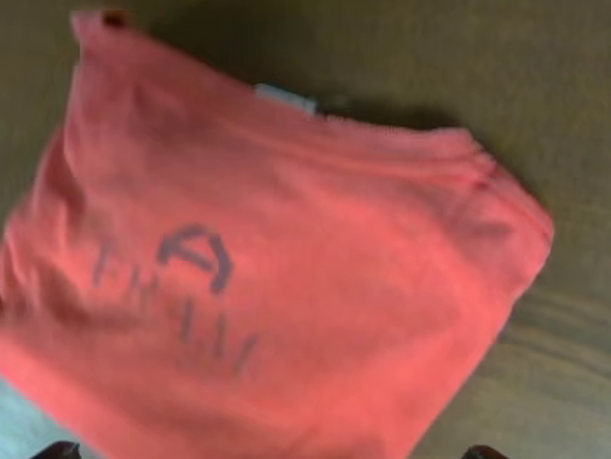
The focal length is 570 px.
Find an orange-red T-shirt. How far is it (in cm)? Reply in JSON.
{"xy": [236, 299], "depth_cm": 26.8}
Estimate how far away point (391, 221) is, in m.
0.246
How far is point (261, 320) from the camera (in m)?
0.264
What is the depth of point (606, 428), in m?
0.239
